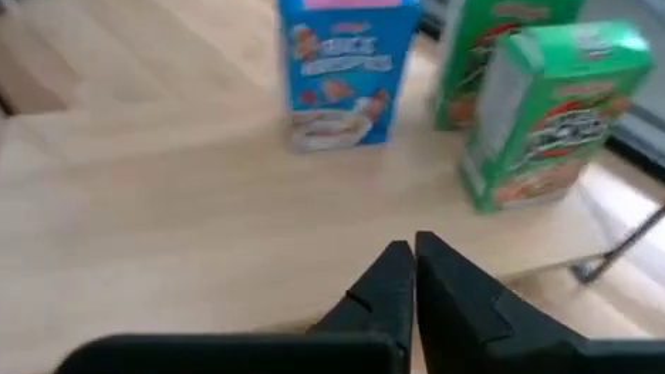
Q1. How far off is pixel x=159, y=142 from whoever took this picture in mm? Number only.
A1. 342

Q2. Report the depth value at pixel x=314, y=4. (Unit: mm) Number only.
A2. 239

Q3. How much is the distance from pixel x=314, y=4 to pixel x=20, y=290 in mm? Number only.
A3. 227

